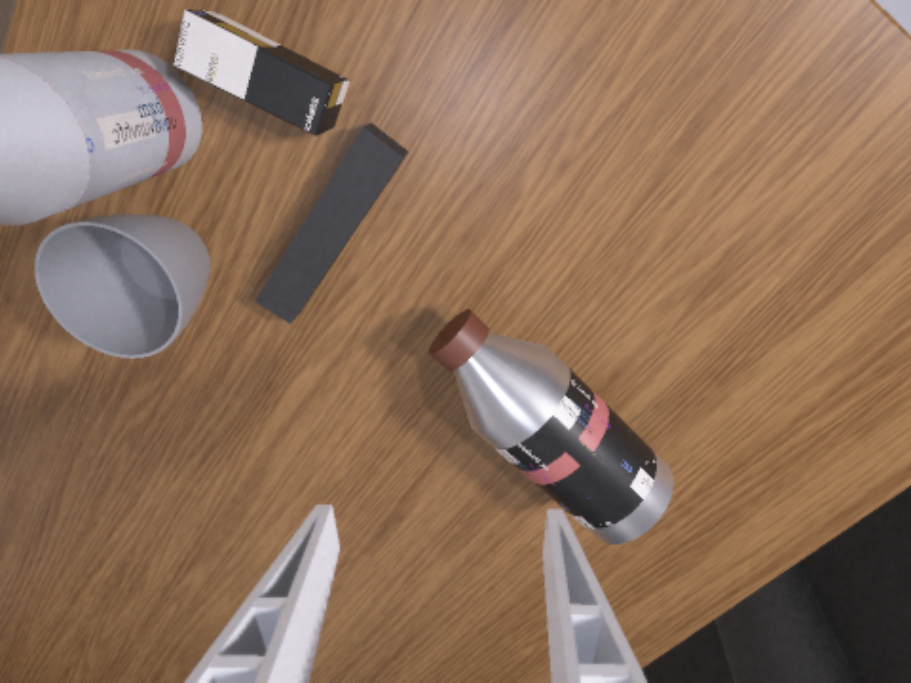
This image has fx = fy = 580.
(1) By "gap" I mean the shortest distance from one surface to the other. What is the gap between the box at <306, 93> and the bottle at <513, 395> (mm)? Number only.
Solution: 105
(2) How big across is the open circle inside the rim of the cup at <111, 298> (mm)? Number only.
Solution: 65
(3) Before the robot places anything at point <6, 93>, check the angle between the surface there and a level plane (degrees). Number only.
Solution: 63
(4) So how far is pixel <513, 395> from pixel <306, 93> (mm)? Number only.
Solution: 160
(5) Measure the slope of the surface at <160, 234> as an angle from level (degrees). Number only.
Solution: 79
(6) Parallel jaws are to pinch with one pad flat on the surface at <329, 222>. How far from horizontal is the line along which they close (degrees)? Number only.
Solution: 90
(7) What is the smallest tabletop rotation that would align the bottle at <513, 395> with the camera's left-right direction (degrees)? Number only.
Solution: 44
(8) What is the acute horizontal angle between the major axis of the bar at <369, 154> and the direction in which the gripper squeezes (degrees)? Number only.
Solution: 53
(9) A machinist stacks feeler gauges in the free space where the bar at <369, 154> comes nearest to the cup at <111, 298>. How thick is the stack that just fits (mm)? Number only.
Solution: 25
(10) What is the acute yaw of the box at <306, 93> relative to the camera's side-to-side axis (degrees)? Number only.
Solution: 24
